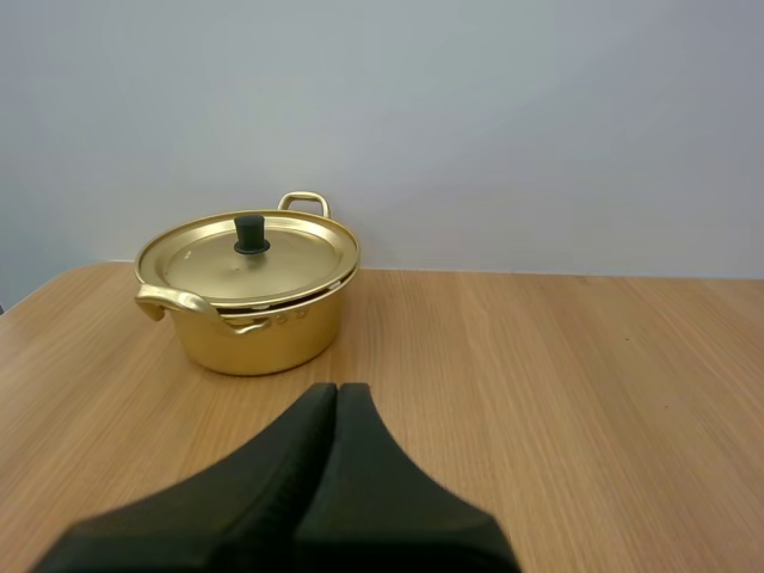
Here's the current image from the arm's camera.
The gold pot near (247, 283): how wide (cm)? Approximately 15 centimetres.
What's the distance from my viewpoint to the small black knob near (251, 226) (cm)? Approximately 34 centimetres.
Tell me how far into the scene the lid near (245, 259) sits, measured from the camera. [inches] Approximately 14 inches.
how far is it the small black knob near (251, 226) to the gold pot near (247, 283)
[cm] Approximately 5 centimetres.
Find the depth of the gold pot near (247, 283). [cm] Approximately 32 centimetres.
